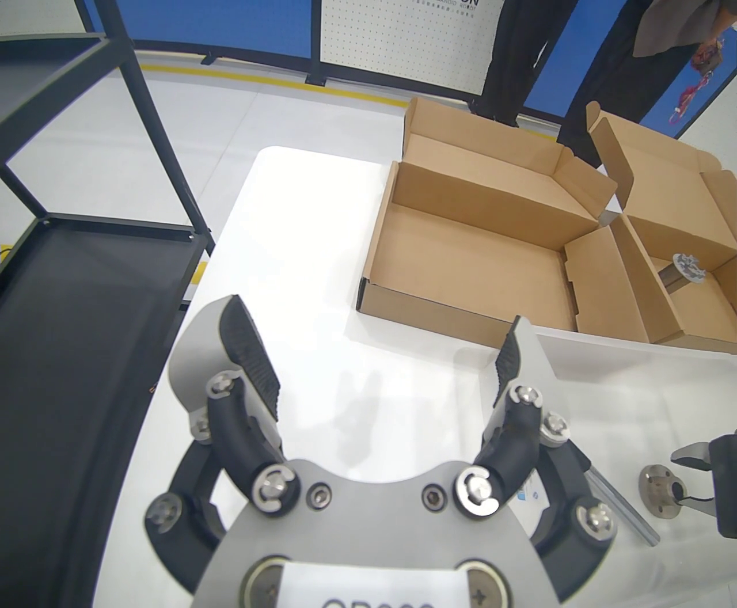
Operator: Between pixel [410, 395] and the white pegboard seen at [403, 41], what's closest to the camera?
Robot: pixel [410, 395]
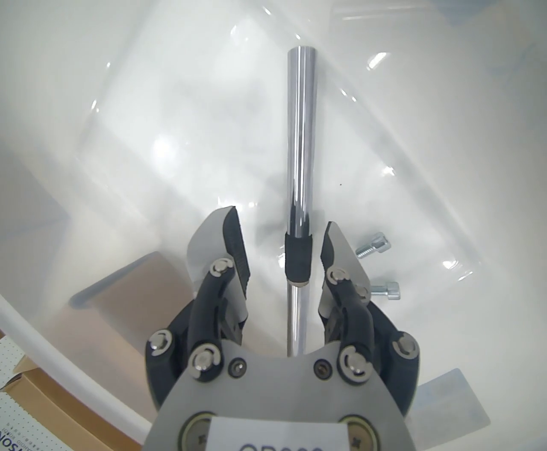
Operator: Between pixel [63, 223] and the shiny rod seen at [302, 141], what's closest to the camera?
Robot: shiny rod seen at [302, 141]
